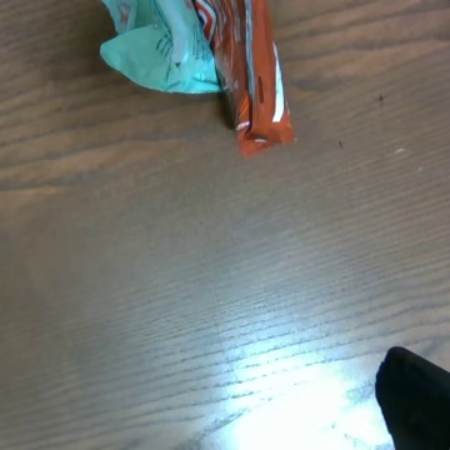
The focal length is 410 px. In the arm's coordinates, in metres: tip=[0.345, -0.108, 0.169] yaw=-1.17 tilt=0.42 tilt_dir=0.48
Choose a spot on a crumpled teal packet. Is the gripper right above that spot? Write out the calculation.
Crumpled teal packet: at (161, 50)
Where the gripper would land: (188, 266)
Error right in the picture ≈ -0.016 m
Error up in the picture ≈ 0.126 m
Picture right, in the arm's axes = (cos(yaw), sin(yaw)) = (cos(-1.17), sin(-1.17)) = (0.390, -0.921)
Picture up, in the arm's axes = (-sin(yaw), cos(yaw)) = (0.921, 0.390)
Move = error right × picture right + error up × picture up = -0.016 × (0.390, -0.921) + 0.126 × (0.921, 0.390) = (0.110, 0.064) m
New position = tip + move = (0.345, -0.108) + (0.110, 0.064) = (0.455, -0.044) m
Length of the move = √(0.110² + 0.064²) = 0.127 m
Lined up (within 0.02 m)? 0.127 ≥ 0.02, so no
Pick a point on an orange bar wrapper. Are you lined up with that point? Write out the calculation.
Orange bar wrapper: at (259, 75)
Where the gripper would land: (188, 266)
Error right in the picture ≈ 0.039 m
Error up in the picture ≈ 0.114 m
Picture right, in the arm's axes = (cos(yaw), sin(yaw)) = (cos(-1.17), sin(-1.17)) = (0.390, -0.921)
Picture up, in the arm's axes = (-sin(yaw), cos(yaw)) = (0.921, 0.390)
Move = error right × picture right + error up × picture up = 0.039 × (0.390, -0.921) + 0.114 × (0.921, 0.390) = (0.120, 0.009) m
New position = tip + move = (0.345, -0.108) + (0.120, 0.009) = (0.465, -0.099) m
Length of the move = √(0.120² + 0.009²) = 0.120 m
Lined up (within 0.02 m)? 0.120 ≥ 0.02, so no
